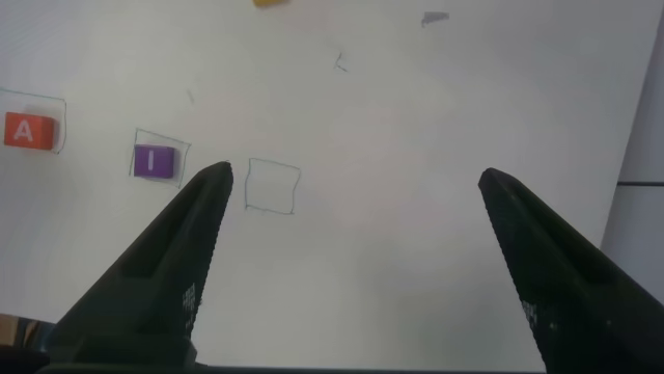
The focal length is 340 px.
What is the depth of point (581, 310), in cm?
6.8
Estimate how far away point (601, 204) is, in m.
0.36
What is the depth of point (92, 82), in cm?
31.2
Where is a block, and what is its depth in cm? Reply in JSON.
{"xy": [28, 129], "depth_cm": 29.6}
